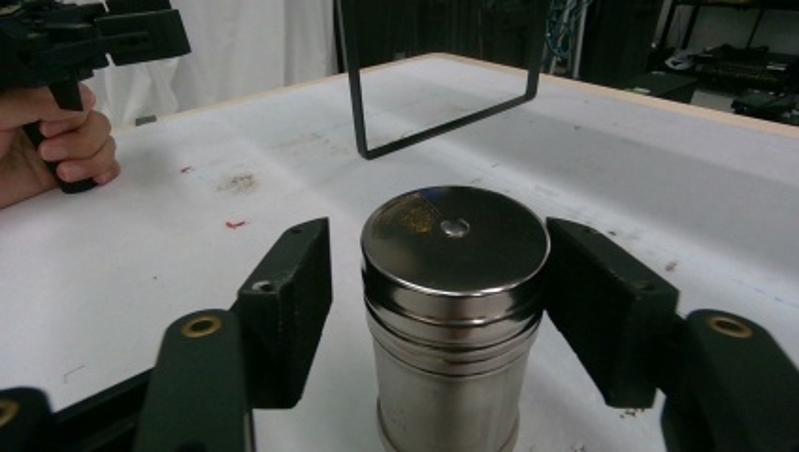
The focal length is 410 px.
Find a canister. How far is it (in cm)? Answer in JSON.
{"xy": [453, 311], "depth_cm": 7.1}
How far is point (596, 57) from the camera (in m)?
2.142
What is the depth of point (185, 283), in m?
0.198
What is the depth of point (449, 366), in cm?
7.7
